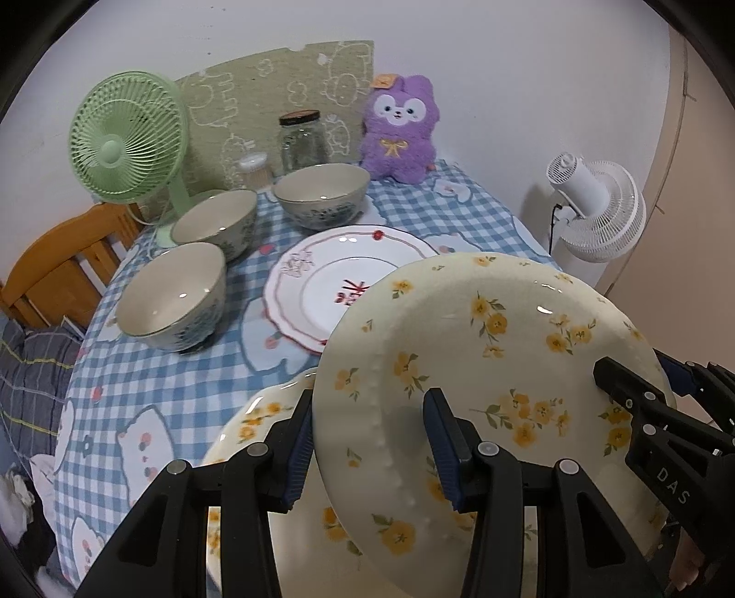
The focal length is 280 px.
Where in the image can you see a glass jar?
(303, 140)

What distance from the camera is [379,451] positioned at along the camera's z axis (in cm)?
9.5

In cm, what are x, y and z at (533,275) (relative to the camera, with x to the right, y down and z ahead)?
(10.9, -3.1, 16.5)

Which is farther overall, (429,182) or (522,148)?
(522,148)

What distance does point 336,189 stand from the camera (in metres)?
0.37

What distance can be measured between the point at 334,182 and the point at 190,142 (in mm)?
349

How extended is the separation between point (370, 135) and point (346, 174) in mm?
139

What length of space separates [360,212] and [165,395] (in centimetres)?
34.3

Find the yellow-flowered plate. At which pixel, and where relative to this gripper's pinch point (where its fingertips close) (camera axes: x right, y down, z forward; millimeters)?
(482, 368), offset (63, -8, 19)

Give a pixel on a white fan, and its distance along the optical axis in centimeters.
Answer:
(597,207), 46.6 centimeters

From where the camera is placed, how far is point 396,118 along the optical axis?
391 mm

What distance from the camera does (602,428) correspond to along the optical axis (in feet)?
0.37

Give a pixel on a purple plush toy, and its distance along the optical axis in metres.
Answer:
[399,129], 0.397 metres

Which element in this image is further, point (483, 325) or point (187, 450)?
point (187, 450)

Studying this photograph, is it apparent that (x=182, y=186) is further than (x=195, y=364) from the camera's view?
Yes

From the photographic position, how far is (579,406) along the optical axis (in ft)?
0.42

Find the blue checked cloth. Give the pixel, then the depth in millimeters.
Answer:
(151,382), 228 millimeters

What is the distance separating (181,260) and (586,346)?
14.64 inches

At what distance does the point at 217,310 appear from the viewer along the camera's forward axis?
9.02 inches

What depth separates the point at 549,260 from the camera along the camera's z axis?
32.5 centimetres

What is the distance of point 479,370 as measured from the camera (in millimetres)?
149

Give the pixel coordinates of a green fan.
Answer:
[126,138]

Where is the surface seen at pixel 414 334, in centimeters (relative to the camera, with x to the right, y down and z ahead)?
(2.2, 0.6, 14.3)
